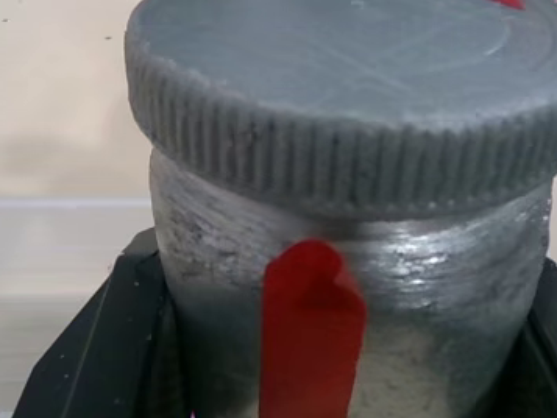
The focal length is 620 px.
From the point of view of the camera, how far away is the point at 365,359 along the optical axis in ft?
0.201

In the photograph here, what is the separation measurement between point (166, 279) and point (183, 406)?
0.055ft

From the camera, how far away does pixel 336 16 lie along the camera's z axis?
6.6 centimetres

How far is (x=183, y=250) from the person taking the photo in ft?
0.214

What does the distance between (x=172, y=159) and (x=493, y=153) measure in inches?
1.17

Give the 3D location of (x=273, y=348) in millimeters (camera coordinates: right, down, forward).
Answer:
(-1, 14, 61)

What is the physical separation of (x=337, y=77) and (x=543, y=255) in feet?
0.102

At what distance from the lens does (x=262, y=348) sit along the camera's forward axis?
0.205 feet

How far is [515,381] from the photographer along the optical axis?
71 millimetres

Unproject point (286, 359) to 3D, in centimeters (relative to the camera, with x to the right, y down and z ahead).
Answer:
(0.1, 1.5, 6.2)

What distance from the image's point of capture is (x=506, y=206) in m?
0.058

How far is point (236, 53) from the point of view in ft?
0.193

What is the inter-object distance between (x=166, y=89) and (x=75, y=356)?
0.098 ft

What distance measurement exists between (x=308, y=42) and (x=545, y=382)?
4.3cm

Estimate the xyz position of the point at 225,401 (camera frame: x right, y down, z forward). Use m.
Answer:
(-0.006, 0.022, 0.071)

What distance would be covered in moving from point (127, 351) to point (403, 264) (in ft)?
0.097

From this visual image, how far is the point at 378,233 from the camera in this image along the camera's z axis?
0.056m

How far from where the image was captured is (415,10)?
6.8cm
